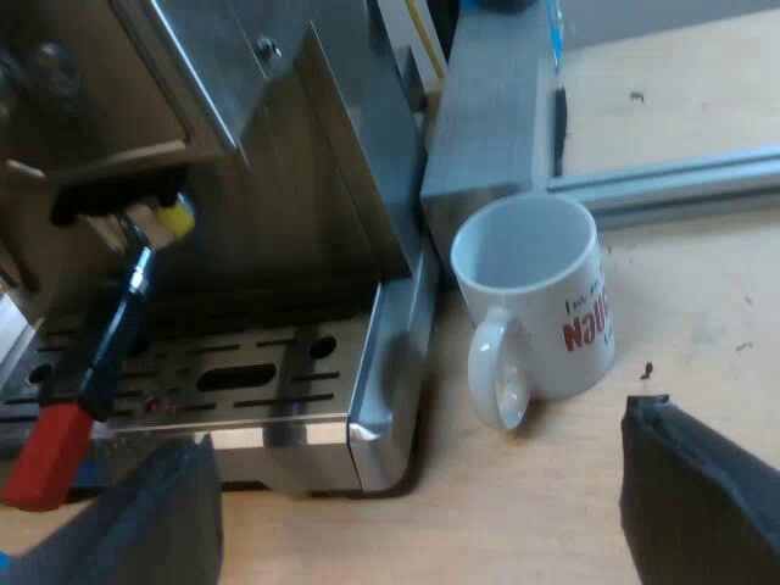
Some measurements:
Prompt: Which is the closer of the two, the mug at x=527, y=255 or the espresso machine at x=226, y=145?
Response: the espresso machine

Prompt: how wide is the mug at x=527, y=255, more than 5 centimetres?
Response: yes

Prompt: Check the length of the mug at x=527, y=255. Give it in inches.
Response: 4.8 inches

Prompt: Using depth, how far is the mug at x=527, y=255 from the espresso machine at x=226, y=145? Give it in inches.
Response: 8.6 inches

